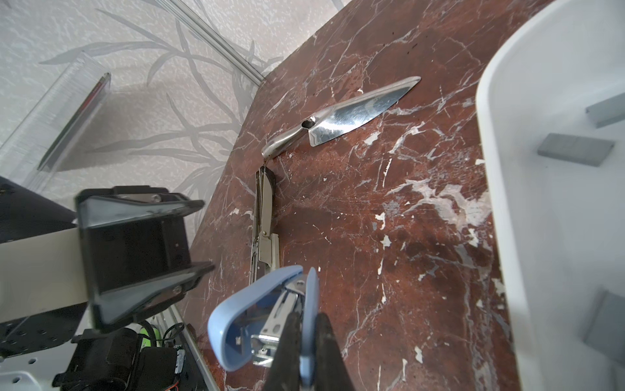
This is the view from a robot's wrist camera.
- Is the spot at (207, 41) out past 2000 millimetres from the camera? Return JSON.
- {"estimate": false}
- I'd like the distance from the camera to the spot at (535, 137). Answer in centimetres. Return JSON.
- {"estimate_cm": 14.9}
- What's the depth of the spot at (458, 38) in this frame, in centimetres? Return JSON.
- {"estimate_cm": 23.4}
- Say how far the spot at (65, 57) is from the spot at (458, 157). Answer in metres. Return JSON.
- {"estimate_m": 0.837}
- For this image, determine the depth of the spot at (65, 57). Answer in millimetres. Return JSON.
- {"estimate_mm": 531}
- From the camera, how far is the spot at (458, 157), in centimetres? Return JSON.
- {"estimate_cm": 18.6}
